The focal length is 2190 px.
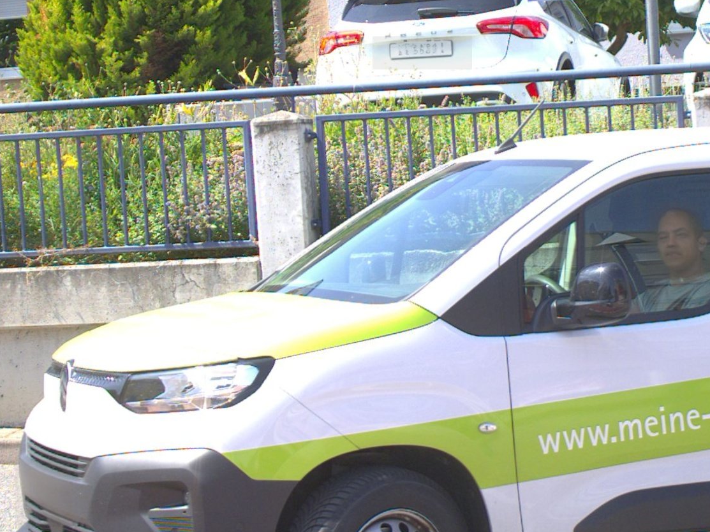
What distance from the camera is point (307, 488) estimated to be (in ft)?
22.4

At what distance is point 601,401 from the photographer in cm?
719

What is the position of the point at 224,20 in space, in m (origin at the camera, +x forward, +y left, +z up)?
(28.54, 1.70, 3.19)

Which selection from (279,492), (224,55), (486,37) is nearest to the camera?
(279,492)

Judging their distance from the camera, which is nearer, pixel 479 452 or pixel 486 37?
pixel 479 452

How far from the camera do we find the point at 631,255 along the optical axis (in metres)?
7.28

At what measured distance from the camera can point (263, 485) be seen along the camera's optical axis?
6.86 meters

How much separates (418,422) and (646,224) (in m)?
1.08

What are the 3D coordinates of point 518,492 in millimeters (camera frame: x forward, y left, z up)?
(7194, -537, -743)

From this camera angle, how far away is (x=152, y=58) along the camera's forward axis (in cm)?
2884

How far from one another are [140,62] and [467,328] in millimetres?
22022

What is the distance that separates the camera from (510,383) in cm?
707

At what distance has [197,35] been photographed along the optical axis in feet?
93.6

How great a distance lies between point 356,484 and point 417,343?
0.49 metres

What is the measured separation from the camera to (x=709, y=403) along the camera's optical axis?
7243 millimetres

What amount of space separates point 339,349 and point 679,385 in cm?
118

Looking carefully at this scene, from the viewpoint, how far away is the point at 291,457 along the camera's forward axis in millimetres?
6815

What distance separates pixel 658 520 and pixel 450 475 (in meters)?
0.71

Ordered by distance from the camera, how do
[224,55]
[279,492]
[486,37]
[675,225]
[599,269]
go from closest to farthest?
[279,492] < [599,269] < [675,225] < [486,37] < [224,55]

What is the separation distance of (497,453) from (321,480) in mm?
603

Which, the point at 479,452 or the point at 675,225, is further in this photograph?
the point at 675,225

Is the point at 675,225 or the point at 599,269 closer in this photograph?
the point at 599,269

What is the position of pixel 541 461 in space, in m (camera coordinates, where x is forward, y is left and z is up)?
(7.09, -0.61, -0.63)
